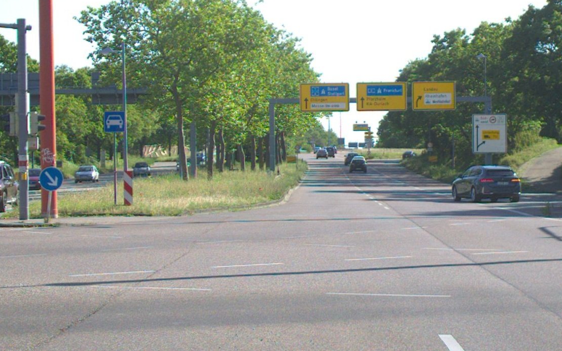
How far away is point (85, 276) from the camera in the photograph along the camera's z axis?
2321 cm

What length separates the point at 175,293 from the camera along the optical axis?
20382 millimetres

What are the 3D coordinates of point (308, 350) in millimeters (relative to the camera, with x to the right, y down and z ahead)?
(229, 1435, 14358)

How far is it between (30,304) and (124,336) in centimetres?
355

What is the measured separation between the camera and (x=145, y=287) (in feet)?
69.6

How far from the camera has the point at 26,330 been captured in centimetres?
1603

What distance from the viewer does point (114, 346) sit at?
14634mm

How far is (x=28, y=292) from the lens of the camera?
20443mm

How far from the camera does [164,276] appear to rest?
23.4 metres

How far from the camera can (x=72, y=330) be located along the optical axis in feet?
52.8

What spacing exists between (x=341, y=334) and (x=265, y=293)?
15.5ft

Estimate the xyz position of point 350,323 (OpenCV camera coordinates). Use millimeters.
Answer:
(672, 1421, 16749)

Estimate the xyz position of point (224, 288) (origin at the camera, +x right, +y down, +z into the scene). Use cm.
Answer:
(-69, 137, 2116)

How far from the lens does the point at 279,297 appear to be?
19.8 meters
